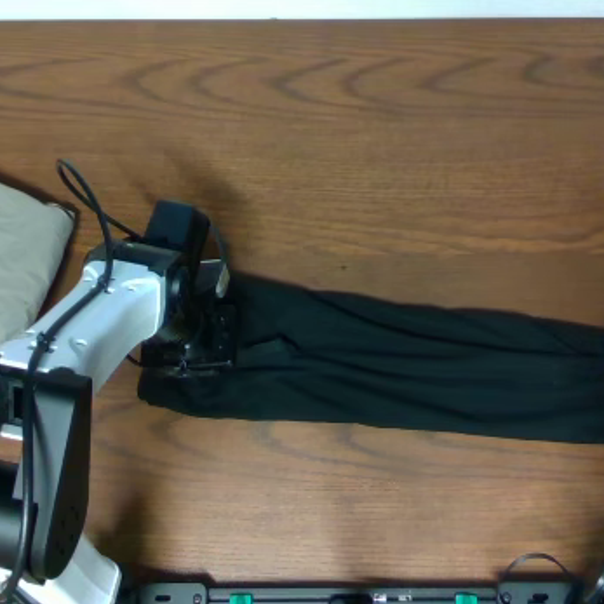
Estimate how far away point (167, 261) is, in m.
0.65
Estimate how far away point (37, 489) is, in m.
0.46
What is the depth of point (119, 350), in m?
0.59
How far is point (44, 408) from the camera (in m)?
0.46
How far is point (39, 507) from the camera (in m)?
0.46
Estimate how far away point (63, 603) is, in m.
0.59
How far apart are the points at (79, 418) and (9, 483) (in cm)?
5.7
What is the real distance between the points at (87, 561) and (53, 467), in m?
0.20
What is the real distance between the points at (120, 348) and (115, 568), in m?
0.23
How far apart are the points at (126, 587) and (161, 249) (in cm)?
30.7
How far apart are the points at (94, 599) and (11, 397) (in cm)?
24.3
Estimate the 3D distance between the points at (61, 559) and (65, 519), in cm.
2.8
